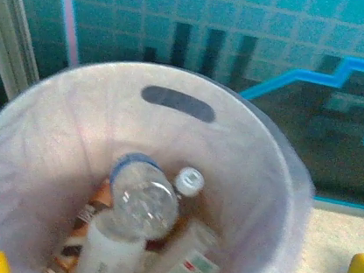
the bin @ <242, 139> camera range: 13.6 inches
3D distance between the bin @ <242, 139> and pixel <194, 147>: 3.2 inches
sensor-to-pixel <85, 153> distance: 16.7 inches
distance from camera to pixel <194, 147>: 16.2 inches
